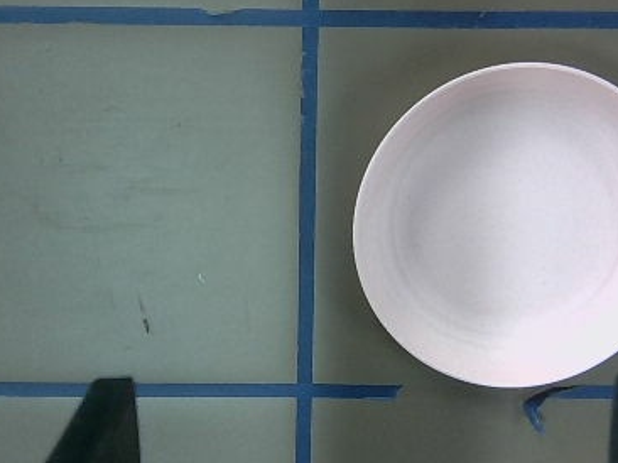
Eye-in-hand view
Verify: TCP axis passes within 45 mm of the plate at pixel (522,210). Answer: Nope.
